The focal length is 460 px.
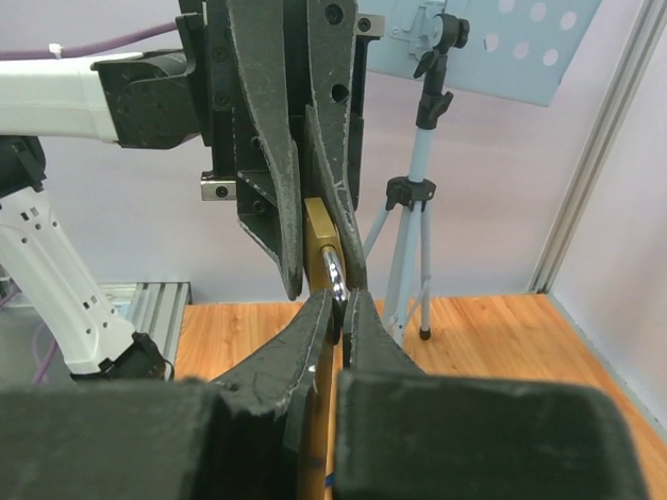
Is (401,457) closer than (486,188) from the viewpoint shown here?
Yes

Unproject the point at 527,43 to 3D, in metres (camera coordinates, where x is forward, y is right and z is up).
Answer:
(0.527, 0.230, 0.245)

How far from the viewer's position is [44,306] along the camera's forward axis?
1.525ft

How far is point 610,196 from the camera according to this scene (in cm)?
79.0

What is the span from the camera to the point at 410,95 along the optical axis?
0.715 metres

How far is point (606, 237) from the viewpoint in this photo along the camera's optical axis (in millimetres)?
798

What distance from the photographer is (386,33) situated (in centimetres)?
49.3

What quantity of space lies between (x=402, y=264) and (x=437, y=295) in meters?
0.386

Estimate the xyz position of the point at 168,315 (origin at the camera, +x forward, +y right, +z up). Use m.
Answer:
(0.786, -0.279, -0.111)

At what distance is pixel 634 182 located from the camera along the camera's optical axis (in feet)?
2.419

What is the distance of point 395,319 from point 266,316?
0.911 ft

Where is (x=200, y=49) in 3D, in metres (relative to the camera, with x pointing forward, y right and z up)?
(0.275, -0.079, 0.120)

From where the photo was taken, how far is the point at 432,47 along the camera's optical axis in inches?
18.52

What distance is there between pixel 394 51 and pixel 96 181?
0.500 meters

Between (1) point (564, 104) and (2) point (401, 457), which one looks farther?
(1) point (564, 104)

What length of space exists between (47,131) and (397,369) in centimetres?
36.4

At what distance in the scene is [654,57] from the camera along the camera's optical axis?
696mm

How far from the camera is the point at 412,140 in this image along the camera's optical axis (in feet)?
2.481

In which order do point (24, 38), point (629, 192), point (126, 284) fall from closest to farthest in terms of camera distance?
1. point (24, 38)
2. point (629, 192)
3. point (126, 284)

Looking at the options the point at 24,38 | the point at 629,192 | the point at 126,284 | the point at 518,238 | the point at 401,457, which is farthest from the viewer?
the point at 518,238

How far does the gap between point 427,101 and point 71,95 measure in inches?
13.22

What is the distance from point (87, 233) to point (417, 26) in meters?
0.614

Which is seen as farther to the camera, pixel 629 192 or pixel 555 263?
pixel 555 263
